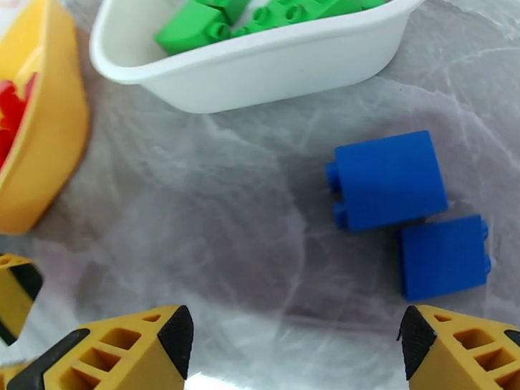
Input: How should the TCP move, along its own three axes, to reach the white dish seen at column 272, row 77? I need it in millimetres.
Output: left by 11 mm; up by 65 mm; forward by 67 mm
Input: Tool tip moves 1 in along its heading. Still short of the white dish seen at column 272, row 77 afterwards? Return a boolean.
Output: true
